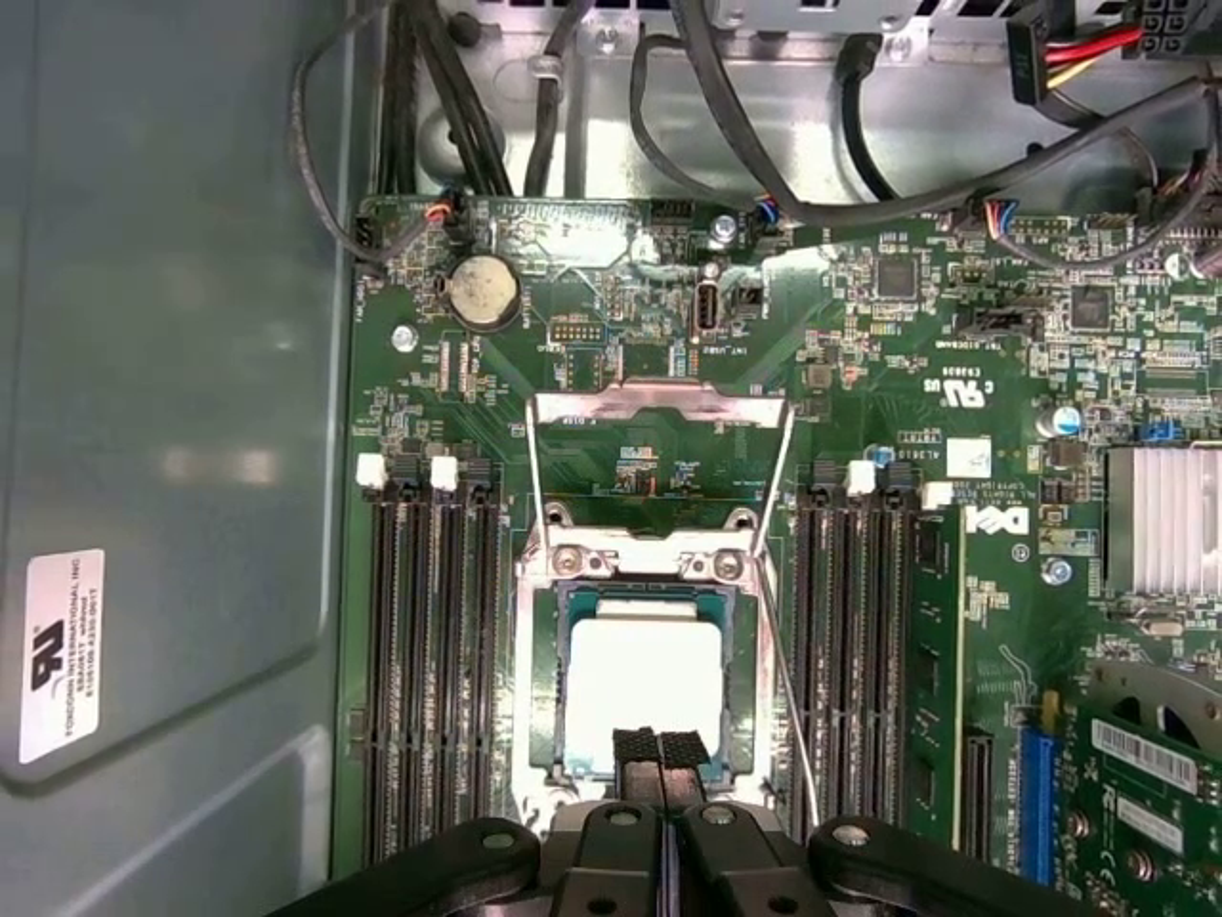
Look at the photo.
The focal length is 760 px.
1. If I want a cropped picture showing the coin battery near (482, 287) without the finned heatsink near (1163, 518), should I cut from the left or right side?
right
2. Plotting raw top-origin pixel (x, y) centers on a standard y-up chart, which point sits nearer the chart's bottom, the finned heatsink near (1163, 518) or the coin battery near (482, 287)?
the coin battery
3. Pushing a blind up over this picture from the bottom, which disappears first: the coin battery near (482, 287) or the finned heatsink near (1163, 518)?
the finned heatsink
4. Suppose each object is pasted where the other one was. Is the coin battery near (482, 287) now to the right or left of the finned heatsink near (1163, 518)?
right
